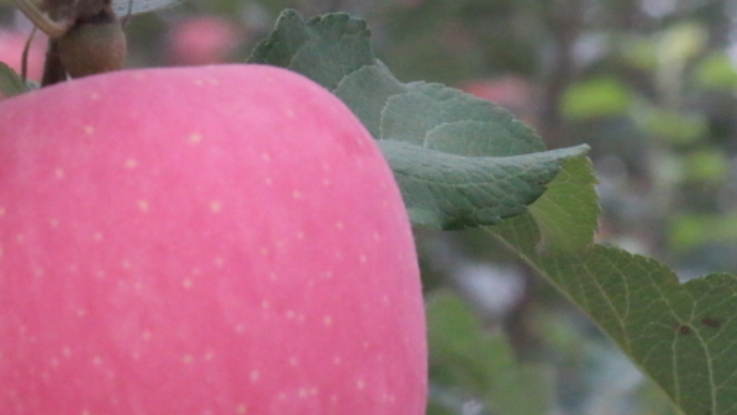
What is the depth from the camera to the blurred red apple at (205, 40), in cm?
135.4
